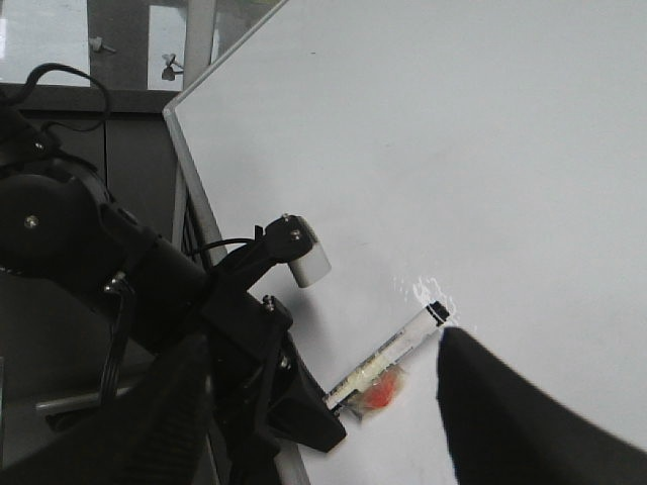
the surface at (x=320, y=372) z-depth: 15.0 inches
closer: the surface at (x=116, y=455) or the surface at (x=500, y=71): The surface at (x=116, y=455)
more distant of the surface at (x=426, y=328) / the surface at (x=456, y=137): The surface at (x=456, y=137)
depth of the surface at (x=542, y=97): 15.3 inches
the surface at (x=456, y=137)–the surface at (x=105, y=314) distance: 11.9 inches
lens-to-surface at (x=105, y=314) distance: 10.8 inches
Distance (the surface at (x=542, y=97), the surface at (x=320, y=372)): 10.8 inches
3D dist the surface at (x=500, y=71) to the surface at (x=116, y=455): 17.1 inches
